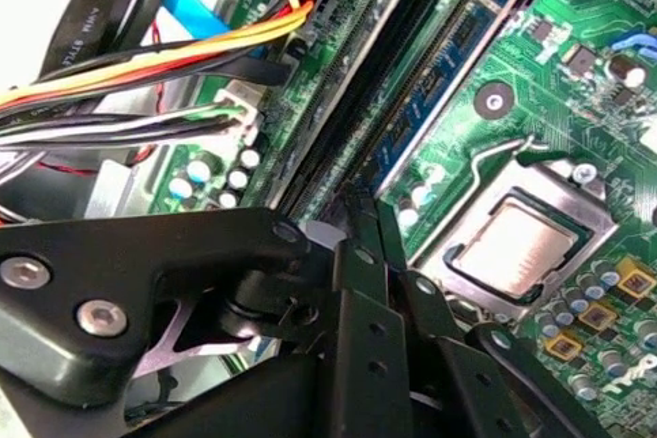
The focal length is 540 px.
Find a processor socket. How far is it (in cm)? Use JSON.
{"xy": [517, 241], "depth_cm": 18.5}
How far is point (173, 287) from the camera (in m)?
0.097
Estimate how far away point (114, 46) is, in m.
0.120
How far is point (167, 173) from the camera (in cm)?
18.9
